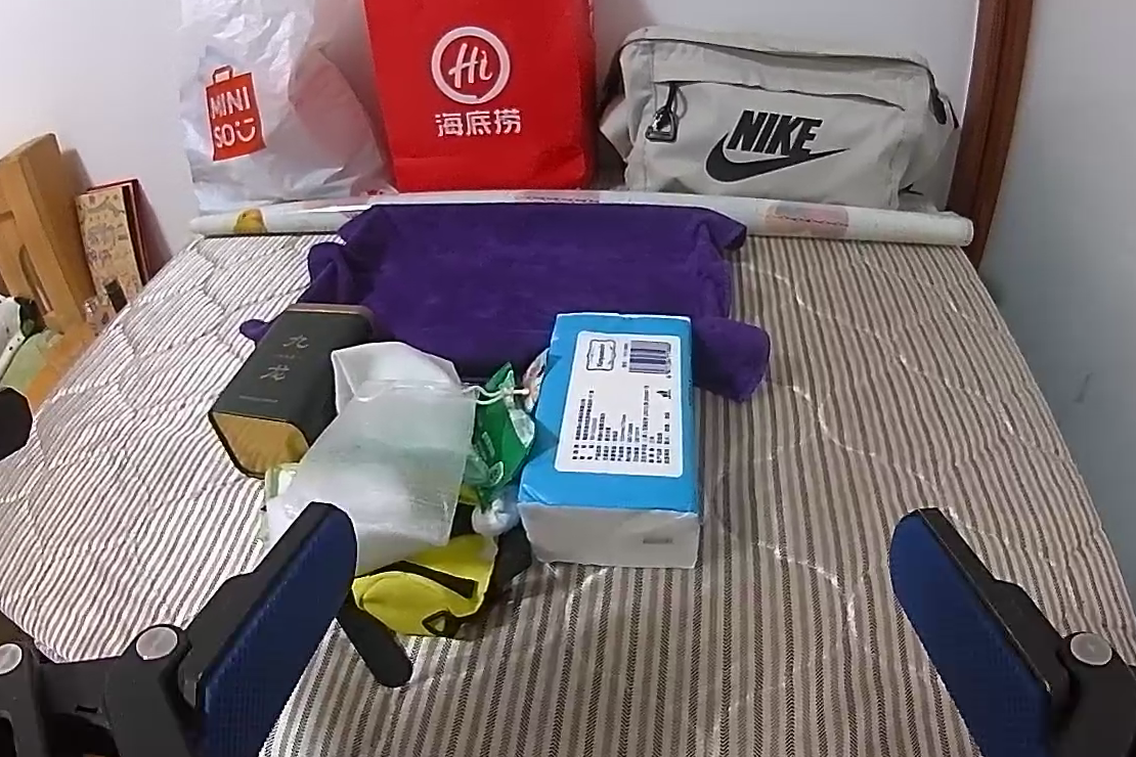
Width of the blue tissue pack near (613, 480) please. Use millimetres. It's about 85 millimetres across.
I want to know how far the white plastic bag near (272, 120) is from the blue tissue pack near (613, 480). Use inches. Around 22 inches.
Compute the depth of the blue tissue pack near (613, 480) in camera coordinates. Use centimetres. Approximately 30 centimetres.
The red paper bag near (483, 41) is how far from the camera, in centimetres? Approximately 59 centimetres.
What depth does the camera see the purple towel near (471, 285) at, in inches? That's 21 inches.
